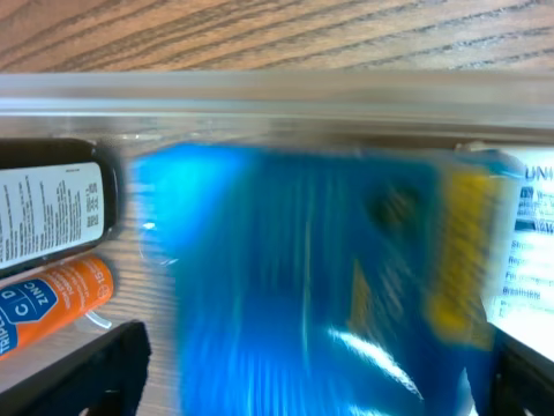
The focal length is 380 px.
Depth to point (383, 135), please. A rough figure will do.
Answer:
15 centimeters
What is the distance between the camera and point (327, 42)? A rough figure will do.
Answer:
15 centimeters
Estimate how far from the lens point (127, 304) is. A rough figure will do.
Answer:
20 centimeters
Identify the one closer to the camera: point (247, 143) or point (149, 327).
Answer:
Point (247, 143)
Find the real distance, not the image one, between point (327, 42) and point (247, 143). A rough figure will do.
Answer:
5 centimeters
How far off is point (17, 20) from whoever took this picture? A rough figure will do.
Answer:
19 centimeters
What's the straight distance from point (50, 67) over to point (17, 20)? A rough figure will do.
Answer:
3 centimeters
What is the Euclidean distance between point (149, 327) and point (383, 135)? A rough figure will do.
Answer:
15 centimeters
